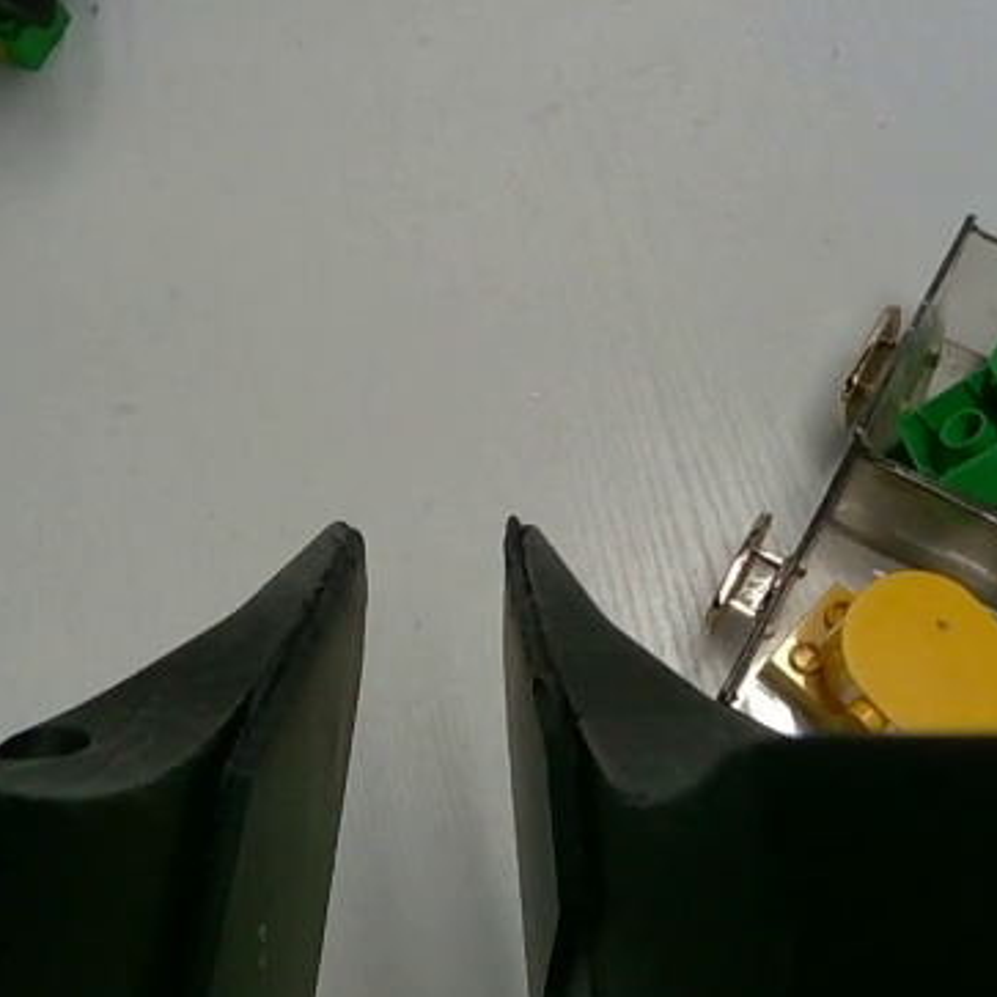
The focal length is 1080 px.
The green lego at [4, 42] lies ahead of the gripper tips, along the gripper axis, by 332 millimetres.
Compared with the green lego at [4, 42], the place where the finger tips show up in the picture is lower.
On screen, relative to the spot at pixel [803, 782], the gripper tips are higher.
